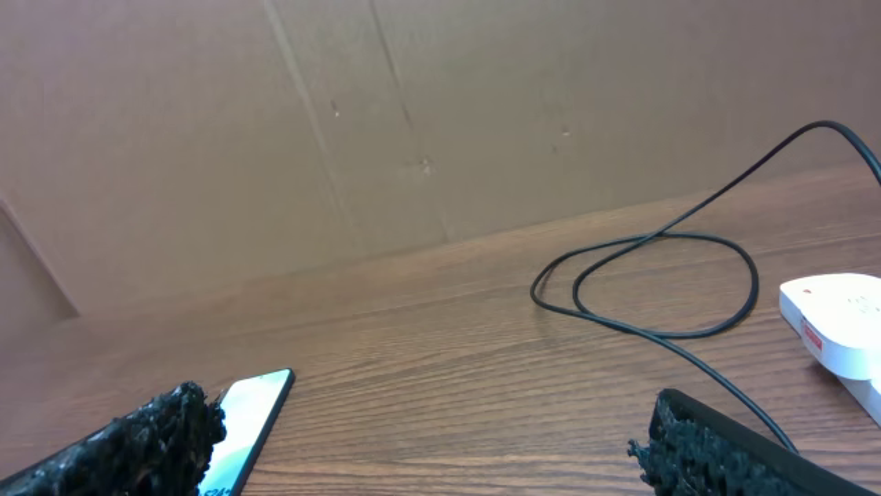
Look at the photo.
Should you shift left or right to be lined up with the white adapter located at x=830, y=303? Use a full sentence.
Compared with the jaws, the white adapter located at x=830, y=303 is off to the right.
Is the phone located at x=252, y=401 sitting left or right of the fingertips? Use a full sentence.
With the gripper as reference, the phone located at x=252, y=401 sits to the left.
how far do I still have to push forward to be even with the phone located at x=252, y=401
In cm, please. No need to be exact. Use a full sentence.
The gripper's remaining advance to be level with the phone located at x=252, y=401 is 26 centimetres.
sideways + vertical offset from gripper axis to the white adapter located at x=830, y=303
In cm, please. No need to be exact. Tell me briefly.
You'd move 25 centimetres right and 8 centimetres down.
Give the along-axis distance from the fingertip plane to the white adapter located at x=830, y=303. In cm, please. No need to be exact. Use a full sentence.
Only counting the approach direction, the white adapter located at x=830, y=303 is forward of the fingertip plane by 17 centimetres.
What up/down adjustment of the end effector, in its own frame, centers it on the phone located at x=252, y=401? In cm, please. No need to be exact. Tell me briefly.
Move the gripper 25 centimetres down.
